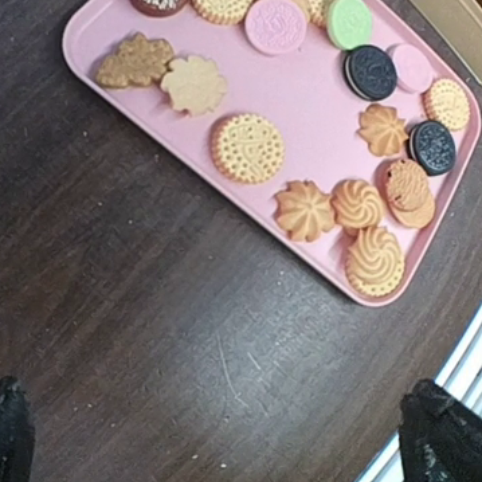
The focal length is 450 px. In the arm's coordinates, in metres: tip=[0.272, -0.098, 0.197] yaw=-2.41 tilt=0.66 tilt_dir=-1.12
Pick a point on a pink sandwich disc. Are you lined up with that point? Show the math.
Pink sandwich disc: pixel (275, 23)
Where the gripper would land if lowered straight down: (152, 320)
Offset right in the picture ≈ 0.080 m
Offset up in the picture ≈ 0.208 m
Picture right, in the arm's axes = (cos(yaw), sin(yaw)) = (cos(-2.41), sin(-2.41)) = (-0.744, -0.668)
Picture up, in the arm's axes = (-sin(yaw), cos(yaw)) = (0.668, -0.744)
Move = offset right × picture right + offset up × picture up = 0.080 × (-0.744, -0.668) + 0.208 × (0.668, -0.744) = (0.079, -0.208) m
Goal = tip + move = (0.272, -0.098) + (0.079, -0.208) = (0.351, -0.306) m
Distance to move = √(0.079² + (-0.208)²) = 0.222 m
Lined up (within 0.02 m)? 0.222 ≥ 0.02, so no
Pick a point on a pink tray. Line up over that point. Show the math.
Pink tray: pixel (300, 90)
Where the gripper would land if lowered straight down: (152, 320)
Offset right in the picture ≈ 0.102 m
Offset up in the picture ≈ 0.162 m
Picture right, in the arm's axes = (cos(yaw), sin(yaw)) = (cos(-2.41), sin(-2.41)) = (-0.744, -0.668)
Picture up, in the arm's axes = (-sin(yaw), cos(yaw)) = (0.668, -0.744)
Move = offset right × picture right + offset up × picture up = 0.102 × (-0.744, -0.668) + 0.162 × (0.668, -0.744) = (0.032, -0.189) m
Goal = tip + move = (0.272, -0.098) + (0.032, -0.189) = (0.304, -0.287) m
Distance to move = √(0.032² + (-0.189)²) = 0.192 m
Lined up to begin with (within 0.02 m)? 0.192 ≥ 0.02, so no
